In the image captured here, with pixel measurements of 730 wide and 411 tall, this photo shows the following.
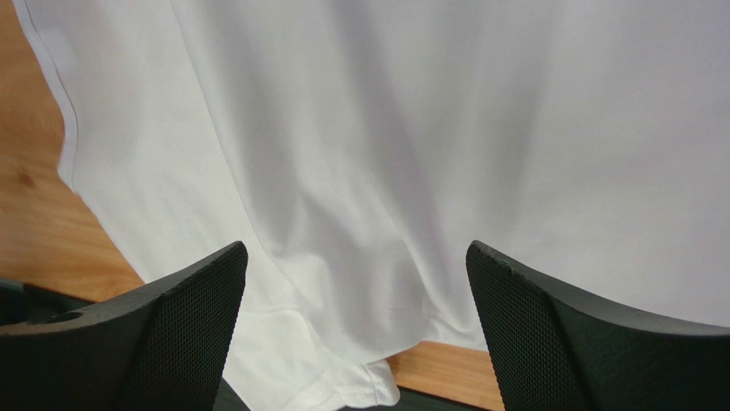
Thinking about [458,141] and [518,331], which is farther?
[458,141]

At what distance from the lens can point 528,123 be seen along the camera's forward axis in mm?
182

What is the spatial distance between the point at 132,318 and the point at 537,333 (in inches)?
3.73

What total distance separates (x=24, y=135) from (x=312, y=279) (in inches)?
9.90

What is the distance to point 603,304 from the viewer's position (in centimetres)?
8.5

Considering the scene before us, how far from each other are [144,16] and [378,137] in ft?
0.52

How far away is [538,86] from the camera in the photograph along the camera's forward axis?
0.575ft

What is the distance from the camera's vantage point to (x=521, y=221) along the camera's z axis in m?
0.20

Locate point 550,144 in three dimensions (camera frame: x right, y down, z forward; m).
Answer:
(0.095, -0.030, 0.183)

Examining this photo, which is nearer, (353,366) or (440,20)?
(440,20)

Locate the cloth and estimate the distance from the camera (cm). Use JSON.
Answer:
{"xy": [411, 128], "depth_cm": 19.9}

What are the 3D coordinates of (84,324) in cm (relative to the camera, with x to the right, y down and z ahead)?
(-5.3, 2.3, 7.0)

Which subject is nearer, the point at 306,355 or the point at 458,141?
the point at 458,141

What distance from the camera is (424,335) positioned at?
9.80 inches

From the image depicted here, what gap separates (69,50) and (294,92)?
0.534 ft

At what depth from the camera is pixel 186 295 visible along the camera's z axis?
0.326 ft

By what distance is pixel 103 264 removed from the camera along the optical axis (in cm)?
31.4

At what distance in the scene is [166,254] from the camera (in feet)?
0.94
